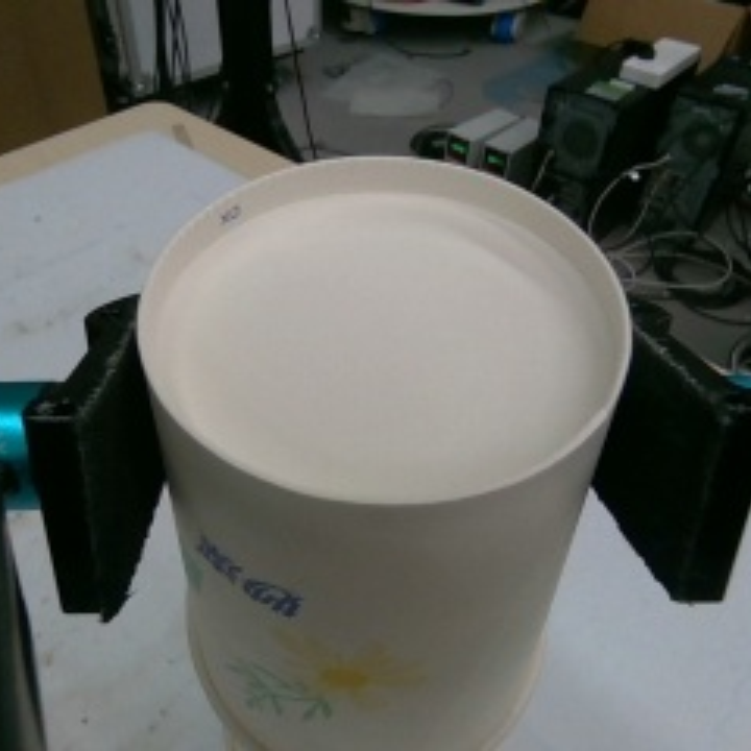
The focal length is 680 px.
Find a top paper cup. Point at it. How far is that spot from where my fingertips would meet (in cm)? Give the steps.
Where the fingertips would meet: at (369, 414), depth ≈ 11.2 cm
Top paper cup: at (373, 455), depth ≈ 7.6 cm
Ahead = object depth - fingertip depth = 7.6 - 11.2 = -3.6 cm
Right of the fingertips ≈ -0.2 cm
Down from the fingertips ≈ 0.2 cm
Straight-line distance = √(ahead² + right² + down²) = √((-3.6)² + (-0.2)² + 0.2²) = 3.6 cm
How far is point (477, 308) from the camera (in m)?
0.089
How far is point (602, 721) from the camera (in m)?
0.261
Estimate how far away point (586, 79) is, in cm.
144.9
